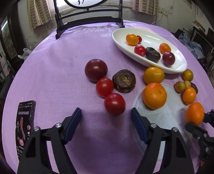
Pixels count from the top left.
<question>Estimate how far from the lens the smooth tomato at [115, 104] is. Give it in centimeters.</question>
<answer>10.4 centimeters.</answer>
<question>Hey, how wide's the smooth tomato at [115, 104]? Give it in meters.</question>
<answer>0.028 meters.</answer>
